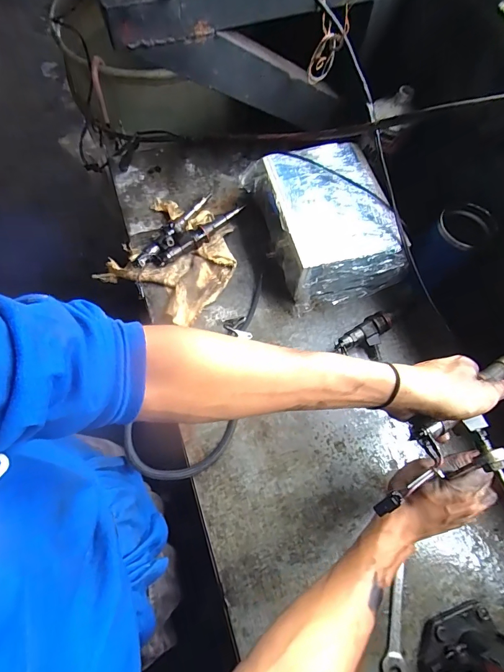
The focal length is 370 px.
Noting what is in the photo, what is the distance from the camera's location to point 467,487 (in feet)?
1.31

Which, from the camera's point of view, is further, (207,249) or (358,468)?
(207,249)

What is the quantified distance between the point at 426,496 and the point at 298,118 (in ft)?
2.21

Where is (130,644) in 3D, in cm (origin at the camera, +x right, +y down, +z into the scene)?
(-10.7, 27.2, 32.5)

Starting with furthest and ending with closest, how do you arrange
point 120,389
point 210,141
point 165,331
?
point 210,141 → point 165,331 → point 120,389

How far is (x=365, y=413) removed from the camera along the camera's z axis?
60.0 centimetres

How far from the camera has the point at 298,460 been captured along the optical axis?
0.57 m

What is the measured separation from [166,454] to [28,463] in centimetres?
28.7

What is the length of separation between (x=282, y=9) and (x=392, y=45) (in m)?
0.21

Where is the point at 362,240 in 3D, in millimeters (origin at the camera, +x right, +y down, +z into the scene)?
(181, -156, 602)

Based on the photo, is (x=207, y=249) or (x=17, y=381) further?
(x=207, y=249)

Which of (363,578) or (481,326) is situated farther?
(481,326)

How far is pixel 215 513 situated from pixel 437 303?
1.603 ft

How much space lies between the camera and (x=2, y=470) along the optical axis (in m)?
0.25

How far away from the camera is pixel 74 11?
3.426 ft

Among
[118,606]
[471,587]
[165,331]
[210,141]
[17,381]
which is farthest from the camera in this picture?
[210,141]

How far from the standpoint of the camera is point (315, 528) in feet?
1.75

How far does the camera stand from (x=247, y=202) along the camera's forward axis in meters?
0.74

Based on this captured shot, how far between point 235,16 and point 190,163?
320 mm

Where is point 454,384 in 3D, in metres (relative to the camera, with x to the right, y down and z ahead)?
(0.184, 0.044, 0.336)

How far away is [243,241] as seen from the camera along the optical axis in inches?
28.64

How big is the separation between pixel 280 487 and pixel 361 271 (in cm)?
36.9

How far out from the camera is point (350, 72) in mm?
631
